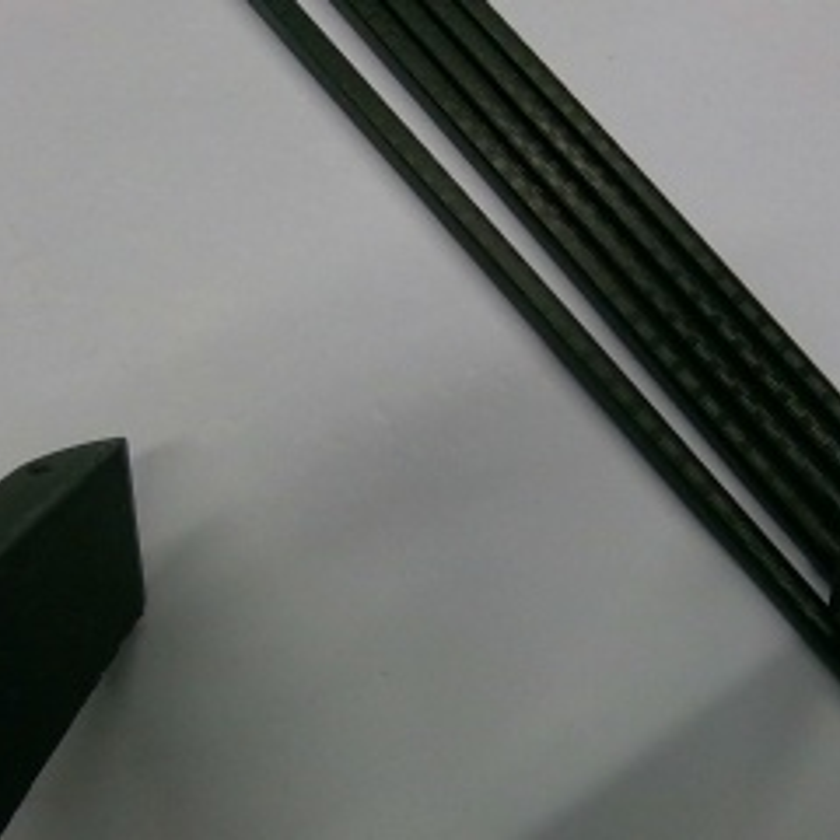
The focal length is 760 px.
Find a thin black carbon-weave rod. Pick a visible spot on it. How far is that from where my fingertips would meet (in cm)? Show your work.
Where the fingertips would meet: pixel (485, 470), depth ≈ 11.4 cm
Thin black carbon-weave rod: pixel (547, 197), depth ≈ 12.7 cm
Forward = object depth - fingertip depth = 12.7 - 11.4 = 1.3 cm
Right of the fingertips ≈ 1.2 cm
Down from the fingertips ≈ -4.5 cm
Distance = √(forward² + right² + down²) = √(1.3² + 1.2² + (-4.5)²) = 4.8 cm
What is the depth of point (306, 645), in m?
0.101
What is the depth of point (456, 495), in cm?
10.9
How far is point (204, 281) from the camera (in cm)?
12.0
